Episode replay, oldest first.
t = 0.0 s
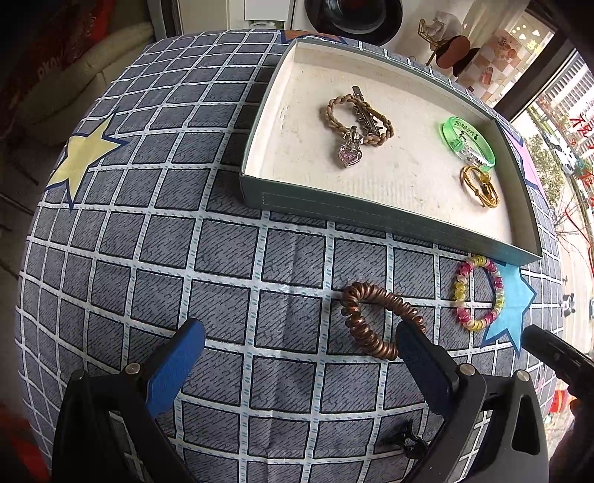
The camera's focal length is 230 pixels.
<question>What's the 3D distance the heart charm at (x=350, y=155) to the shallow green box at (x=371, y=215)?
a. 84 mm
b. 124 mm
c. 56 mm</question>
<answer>c</answer>
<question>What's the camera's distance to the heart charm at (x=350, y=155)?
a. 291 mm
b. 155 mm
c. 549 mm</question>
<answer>b</answer>
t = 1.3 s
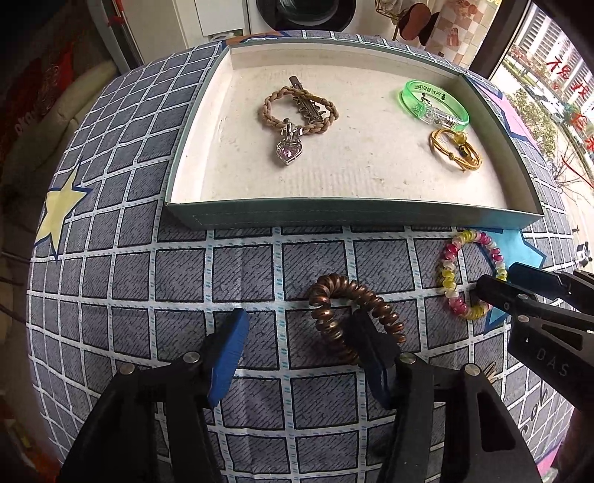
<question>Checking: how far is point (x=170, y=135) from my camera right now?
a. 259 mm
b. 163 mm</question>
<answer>b</answer>
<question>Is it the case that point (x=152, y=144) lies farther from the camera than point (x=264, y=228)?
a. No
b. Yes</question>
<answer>b</answer>
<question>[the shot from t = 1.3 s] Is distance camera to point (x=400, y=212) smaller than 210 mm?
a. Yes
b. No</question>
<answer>a</answer>
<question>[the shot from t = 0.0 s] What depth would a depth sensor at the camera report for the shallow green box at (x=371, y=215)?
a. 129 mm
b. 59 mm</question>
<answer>a</answer>
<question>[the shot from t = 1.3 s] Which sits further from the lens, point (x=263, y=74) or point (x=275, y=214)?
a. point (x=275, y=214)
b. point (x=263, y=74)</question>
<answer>b</answer>
